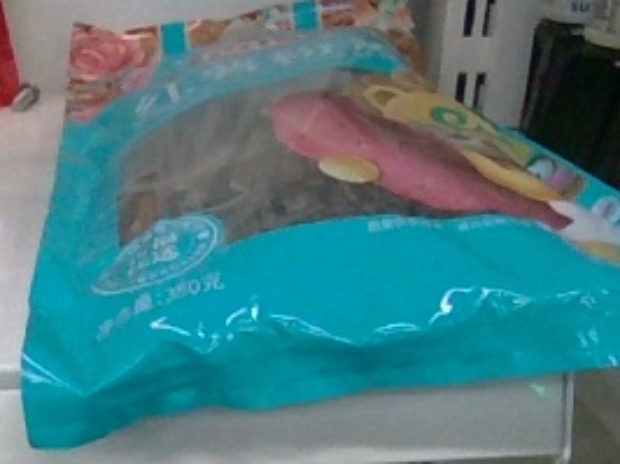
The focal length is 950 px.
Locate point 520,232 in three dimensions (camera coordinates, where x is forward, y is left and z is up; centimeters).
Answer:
(28.2, -6.0, -0.1)

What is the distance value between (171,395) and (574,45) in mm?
385

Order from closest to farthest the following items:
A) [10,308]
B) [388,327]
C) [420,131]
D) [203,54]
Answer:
[388,327]
[10,308]
[420,131]
[203,54]

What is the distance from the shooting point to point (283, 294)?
0.26 m

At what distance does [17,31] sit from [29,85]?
32 mm

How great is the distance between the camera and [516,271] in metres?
0.27

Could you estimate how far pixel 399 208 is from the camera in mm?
289

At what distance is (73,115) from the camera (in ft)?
1.57

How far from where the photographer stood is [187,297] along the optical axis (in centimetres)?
25.6

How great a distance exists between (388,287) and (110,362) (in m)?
0.08

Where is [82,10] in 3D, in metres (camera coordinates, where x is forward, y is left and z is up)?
(0.570, 0.137, 0.132)

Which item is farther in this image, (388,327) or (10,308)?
(10,308)

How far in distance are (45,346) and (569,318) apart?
141mm

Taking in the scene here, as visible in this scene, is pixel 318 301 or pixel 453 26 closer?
pixel 318 301

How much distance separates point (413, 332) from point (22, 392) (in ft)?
0.35

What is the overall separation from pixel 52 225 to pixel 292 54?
0.17 metres

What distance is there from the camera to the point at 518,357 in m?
0.26

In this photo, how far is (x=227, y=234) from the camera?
285 mm

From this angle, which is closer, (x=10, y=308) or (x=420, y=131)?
(x=10, y=308)

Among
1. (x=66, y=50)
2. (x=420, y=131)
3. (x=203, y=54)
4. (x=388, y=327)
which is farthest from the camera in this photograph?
(x=66, y=50)

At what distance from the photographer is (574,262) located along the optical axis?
0.896 feet

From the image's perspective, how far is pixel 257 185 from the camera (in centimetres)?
31.6

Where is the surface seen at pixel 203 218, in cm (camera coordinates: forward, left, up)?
(30.2, 3.4, 0.4)
